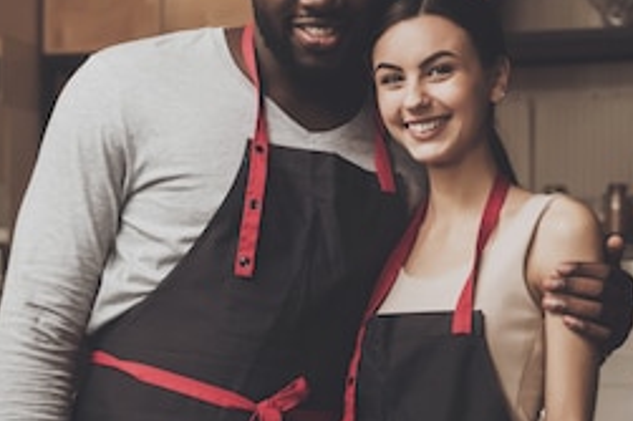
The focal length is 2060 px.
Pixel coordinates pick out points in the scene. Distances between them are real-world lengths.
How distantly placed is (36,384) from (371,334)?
1.22 feet

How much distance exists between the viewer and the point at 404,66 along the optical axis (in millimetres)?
2264

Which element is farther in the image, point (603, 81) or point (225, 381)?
point (603, 81)

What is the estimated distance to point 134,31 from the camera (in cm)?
551

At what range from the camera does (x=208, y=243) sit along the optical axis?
7.56 feet

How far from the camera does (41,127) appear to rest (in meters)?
5.74

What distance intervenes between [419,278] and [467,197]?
107mm

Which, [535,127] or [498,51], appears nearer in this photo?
[498,51]

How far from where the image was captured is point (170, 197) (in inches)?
91.2

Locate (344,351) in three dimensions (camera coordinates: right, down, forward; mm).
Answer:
(31, 159, 2323)

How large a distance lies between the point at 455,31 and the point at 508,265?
10.4 inches

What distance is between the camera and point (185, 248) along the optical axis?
231 cm

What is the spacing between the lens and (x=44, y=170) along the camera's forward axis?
2323 mm

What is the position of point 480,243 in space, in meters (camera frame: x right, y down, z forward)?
(0.18, 0.04, 2.27)

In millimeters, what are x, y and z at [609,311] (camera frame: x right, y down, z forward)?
(313, 108, 2189)

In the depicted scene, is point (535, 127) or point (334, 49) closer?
point (334, 49)

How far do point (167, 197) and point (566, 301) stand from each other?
1.53 ft

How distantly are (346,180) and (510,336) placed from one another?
0.29m

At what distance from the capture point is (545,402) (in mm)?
2217

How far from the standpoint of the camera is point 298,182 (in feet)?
7.69

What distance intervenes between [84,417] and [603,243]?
0.61m
